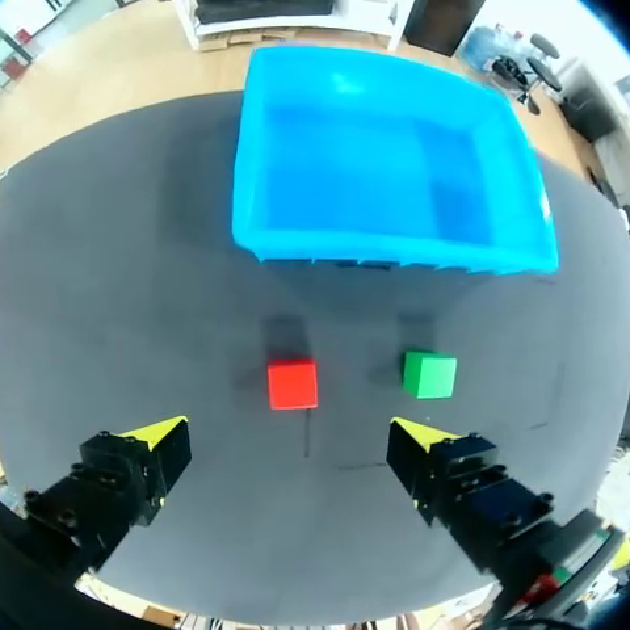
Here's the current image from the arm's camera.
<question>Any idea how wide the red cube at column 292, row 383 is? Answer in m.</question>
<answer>Somewhere near 0.031 meters.</answer>
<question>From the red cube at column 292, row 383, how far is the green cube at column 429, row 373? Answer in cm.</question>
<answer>My estimate is 9.4 centimeters.</answer>
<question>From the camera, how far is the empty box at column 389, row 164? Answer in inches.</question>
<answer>The depth is 7.5 inches.</answer>
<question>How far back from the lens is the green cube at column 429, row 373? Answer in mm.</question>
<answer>168 millimeters or so.</answer>
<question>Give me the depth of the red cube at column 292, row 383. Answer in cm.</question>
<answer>About 17.2 centimeters.</answer>
